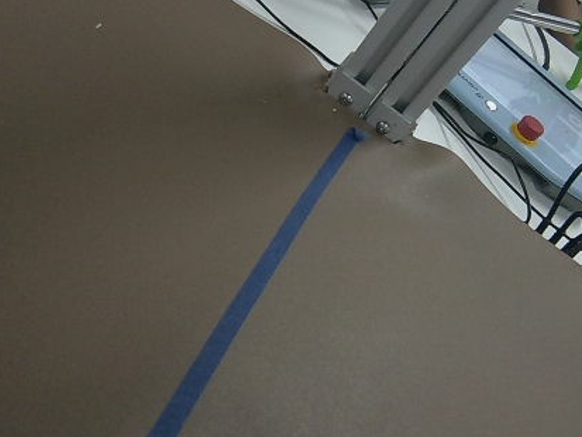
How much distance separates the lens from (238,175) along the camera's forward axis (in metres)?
0.376

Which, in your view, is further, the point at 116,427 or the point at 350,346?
the point at 350,346

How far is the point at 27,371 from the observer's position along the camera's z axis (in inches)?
10.43

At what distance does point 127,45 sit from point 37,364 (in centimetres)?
20.4

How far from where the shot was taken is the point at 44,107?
13.43 inches

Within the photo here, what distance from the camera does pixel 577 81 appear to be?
3.127 feet

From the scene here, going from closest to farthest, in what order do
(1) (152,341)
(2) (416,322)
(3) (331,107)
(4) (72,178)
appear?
(1) (152,341), (4) (72,178), (2) (416,322), (3) (331,107)

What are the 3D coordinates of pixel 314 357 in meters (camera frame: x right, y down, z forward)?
(0.012, 0.068, 0.329)

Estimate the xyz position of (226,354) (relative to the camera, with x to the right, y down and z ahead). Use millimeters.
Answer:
(-29, 62, 308)

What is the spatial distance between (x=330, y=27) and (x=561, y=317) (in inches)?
17.11

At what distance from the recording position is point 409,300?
0.382m

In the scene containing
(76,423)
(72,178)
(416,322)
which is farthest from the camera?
(416,322)

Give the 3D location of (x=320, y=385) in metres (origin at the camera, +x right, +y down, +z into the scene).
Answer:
(0.015, 0.080, 0.322)

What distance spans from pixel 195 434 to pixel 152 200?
0.386 ft

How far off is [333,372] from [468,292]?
4.95 inches

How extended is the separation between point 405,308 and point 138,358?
157mm

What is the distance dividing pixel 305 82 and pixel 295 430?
24.5 cm

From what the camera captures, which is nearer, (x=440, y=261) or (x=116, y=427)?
(x=116, y=427)

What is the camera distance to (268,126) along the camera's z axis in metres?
0.413

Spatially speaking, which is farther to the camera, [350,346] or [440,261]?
[440,261]

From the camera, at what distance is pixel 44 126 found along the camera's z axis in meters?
0.335

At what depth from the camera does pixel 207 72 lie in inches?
16.36

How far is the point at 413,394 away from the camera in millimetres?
345
